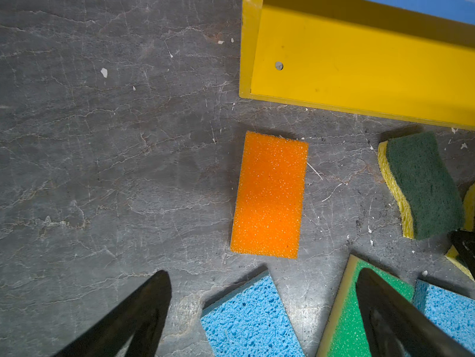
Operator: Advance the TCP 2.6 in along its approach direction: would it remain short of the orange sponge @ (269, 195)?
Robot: yep
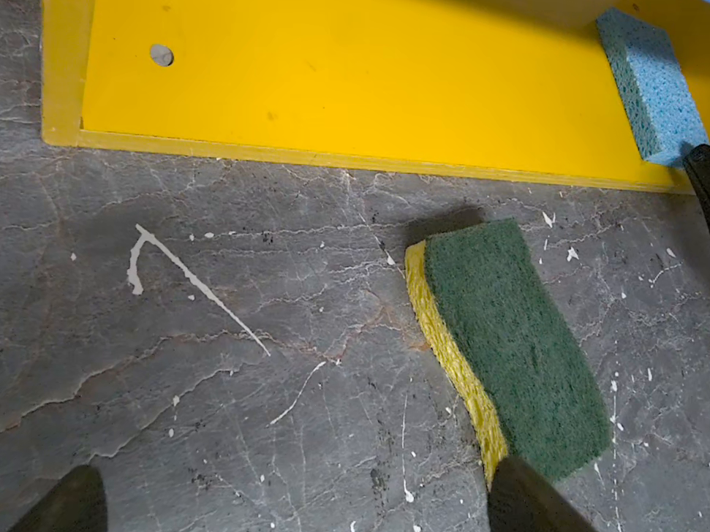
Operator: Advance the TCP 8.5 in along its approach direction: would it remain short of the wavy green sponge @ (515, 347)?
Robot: nope
